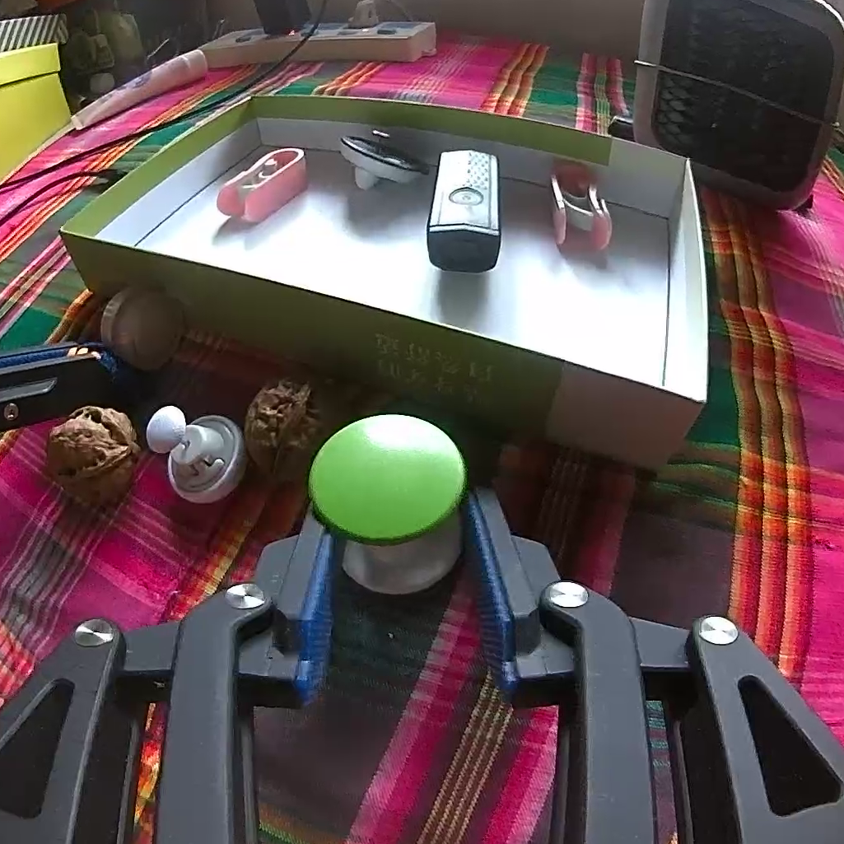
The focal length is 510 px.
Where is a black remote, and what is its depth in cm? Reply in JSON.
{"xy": [464, 212], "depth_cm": 18.0}
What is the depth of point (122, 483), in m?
0.131
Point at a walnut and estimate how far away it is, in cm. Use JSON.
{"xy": [94, 449], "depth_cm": 12.3}
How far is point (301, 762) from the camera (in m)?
0.091
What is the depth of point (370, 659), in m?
0.108
